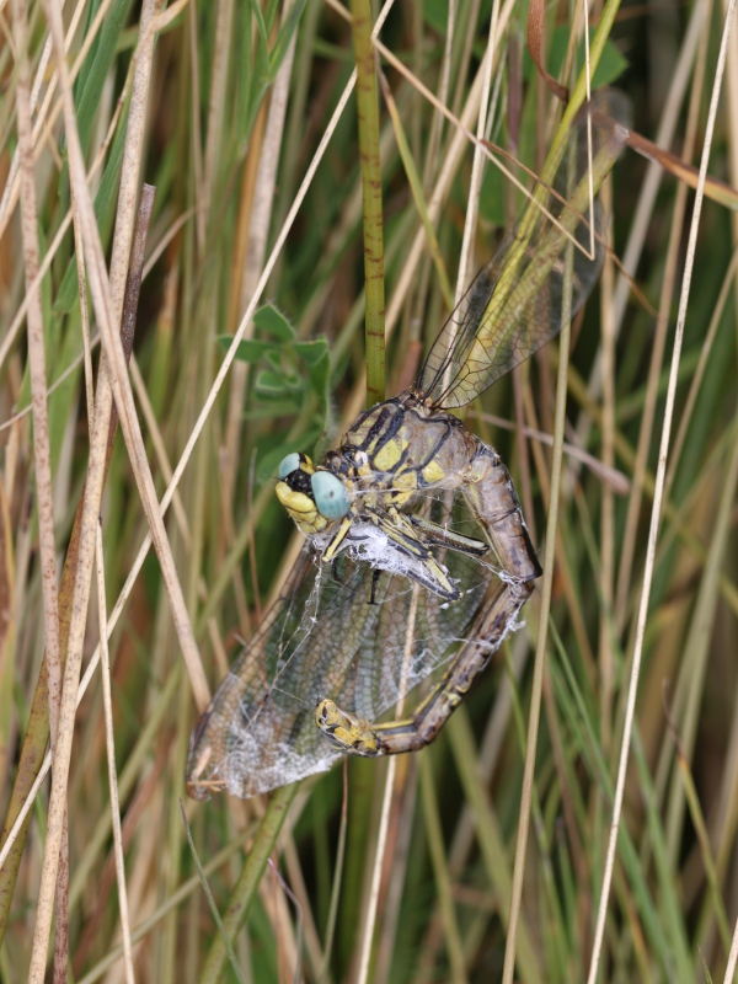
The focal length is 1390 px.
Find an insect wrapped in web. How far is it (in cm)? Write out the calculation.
Pixel: (408, 530)
Opposite edges: (261, 791), (620, 107)
Apparent size = √((620 - 261)² + (791 - 107)²) = 772 px
Real size ≈ 7.0 cm
Depth = focal length × real size / apparent size = 1390 × 7.0 / 772 = 12.6 cm
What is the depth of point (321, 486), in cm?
11.6
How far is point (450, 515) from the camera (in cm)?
13.0
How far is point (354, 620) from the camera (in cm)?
13.0
